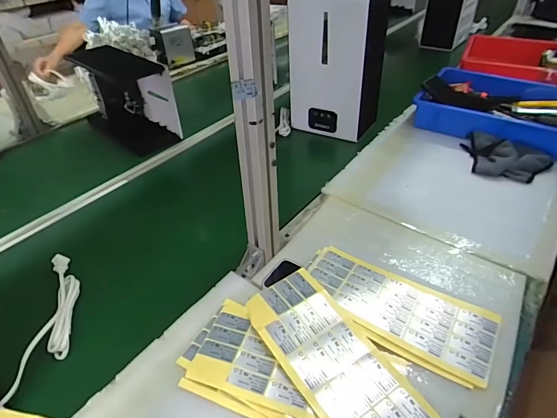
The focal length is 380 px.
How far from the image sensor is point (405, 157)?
1090mm

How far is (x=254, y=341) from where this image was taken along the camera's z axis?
545mm

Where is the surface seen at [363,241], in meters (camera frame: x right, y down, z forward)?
(0.159, 0.062, 0.713)

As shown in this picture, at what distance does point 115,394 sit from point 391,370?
36.6 cm

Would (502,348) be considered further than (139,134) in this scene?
No

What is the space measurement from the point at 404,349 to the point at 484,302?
0.550 ft

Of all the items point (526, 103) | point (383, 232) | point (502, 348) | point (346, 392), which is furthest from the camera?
point (526, 103)

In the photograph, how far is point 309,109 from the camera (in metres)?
1.03

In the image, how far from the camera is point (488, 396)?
48.0 centimetres

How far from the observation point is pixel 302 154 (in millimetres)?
1120

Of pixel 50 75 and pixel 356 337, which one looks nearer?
pixel 356 337

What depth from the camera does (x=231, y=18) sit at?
0.44 m

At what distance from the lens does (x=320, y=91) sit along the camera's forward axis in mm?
981

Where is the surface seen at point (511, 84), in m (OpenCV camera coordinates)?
(0.685, -0.367, 1.126)

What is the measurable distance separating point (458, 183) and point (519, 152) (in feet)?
0.53

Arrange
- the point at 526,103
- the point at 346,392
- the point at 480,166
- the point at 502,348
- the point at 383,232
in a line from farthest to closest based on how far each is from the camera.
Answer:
the point at 526,103 → the point at 480,166 → the point at 383,232 → the point at 502,348 → the point at 346,392

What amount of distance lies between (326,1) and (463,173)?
0.52m

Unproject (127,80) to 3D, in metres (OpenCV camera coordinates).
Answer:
(-0.431, -0.367, 1.069)

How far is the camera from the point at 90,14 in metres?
1.70

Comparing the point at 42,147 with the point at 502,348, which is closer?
the point at 502,348

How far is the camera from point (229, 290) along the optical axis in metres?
0.62

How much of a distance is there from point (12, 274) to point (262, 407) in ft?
1.64

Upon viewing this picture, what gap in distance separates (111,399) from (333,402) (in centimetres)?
28.7
